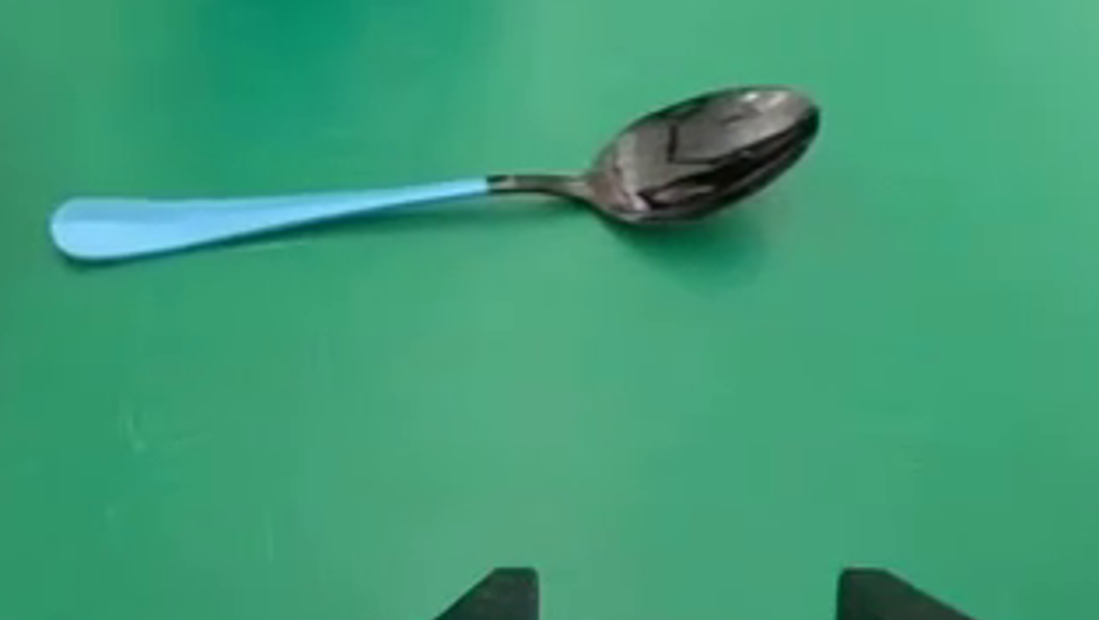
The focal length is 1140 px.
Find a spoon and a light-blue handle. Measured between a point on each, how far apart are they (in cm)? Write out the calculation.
Spoon: pixel (712, 145), depth ≈ 30.4 cm
Light-blue handle: pixel (106, 229), depth ≈ 29.0 cm
Difference across the image ≈ 15.8 cm
Depth difference = 30.4 − 29.0 = 1.4 cm
Straight-line distance = √(difference across the image² + depth difference²) = √(15.8² + 1.4²) = 15.9 cm
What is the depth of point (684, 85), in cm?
35.0
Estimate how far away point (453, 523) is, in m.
0.262
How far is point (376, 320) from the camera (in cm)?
28.8
